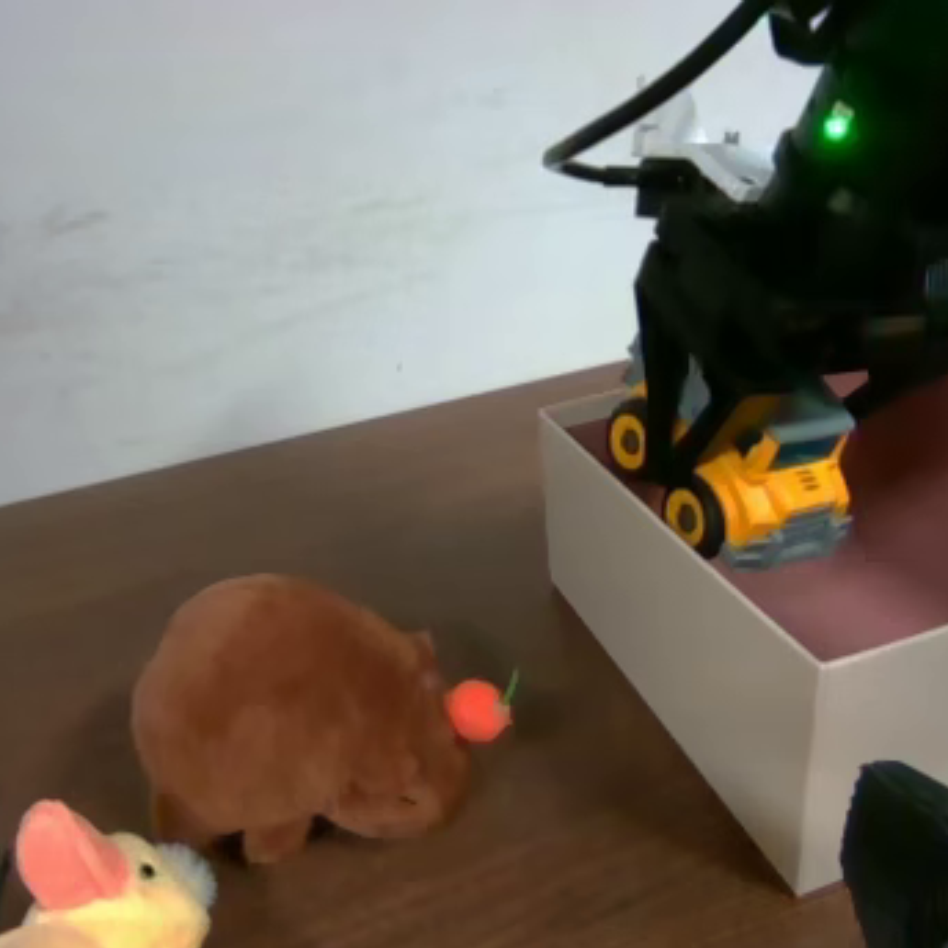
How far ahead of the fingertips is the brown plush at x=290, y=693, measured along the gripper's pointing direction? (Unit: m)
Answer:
0.156
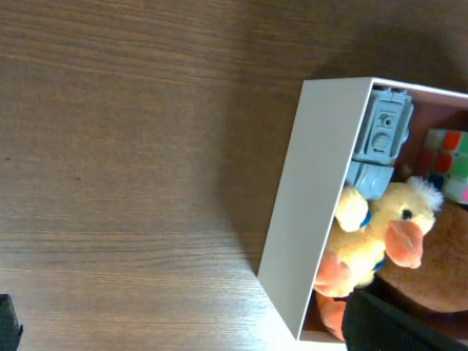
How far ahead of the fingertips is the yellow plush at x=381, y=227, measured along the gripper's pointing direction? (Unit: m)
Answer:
0.148
